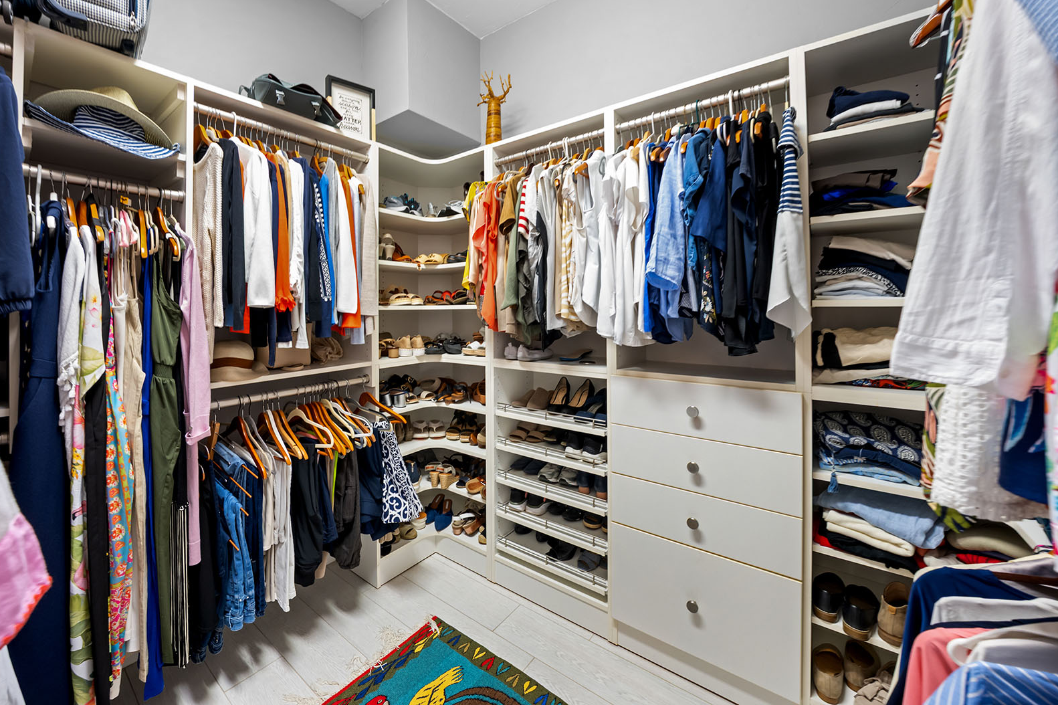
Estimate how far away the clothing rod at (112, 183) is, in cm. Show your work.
Endpoints: (22, 169), (186, 197)
True size ≈ 53.0 cm
Size in the image = √((186 - 22)² + (197 - 169)²) = 166 px
Focal length ≈ 400 px
Distance = focal length × true size / size in the image = 400 × 53.0 / 166 = 127.7 cm
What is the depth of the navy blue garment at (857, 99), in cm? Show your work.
Endpoints: (826, 111), (909, 95)
True size ≈ 27.0 cm
Size in the image = √((909 - 826)² + (111 - 95)²) = 85 px
Distance = focal length × true size / size in the image = 400 × 27.0 / 85 = 127.1 cm
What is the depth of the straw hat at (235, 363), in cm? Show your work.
Endpoints: (210, 368), (267, 369)
True size ≈ 22.8 cm
Size in the image = √((267 - 210)² + (369 - 368)²) = 57 px
Distance = focal length × true size / size in the image = 400 × 22.8 / 57 = 160.0 cm
